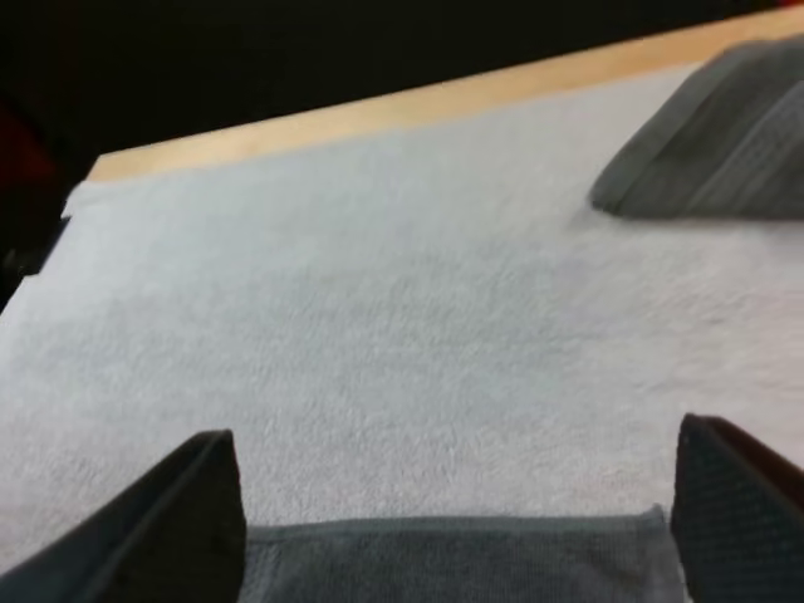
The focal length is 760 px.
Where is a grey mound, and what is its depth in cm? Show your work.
Pixel: (722, 140)
Opposite edges: (696, 70), (696, 217)
Size in the image = 217 - 70 = 147 px
True size ≈ 7.8 cm
Depth = focal length · true size / size in the image = 760 · 7.8 / 147 = 40.3 cm
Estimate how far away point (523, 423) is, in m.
0.405
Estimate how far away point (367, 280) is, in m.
0.519
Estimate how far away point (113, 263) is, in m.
0.679
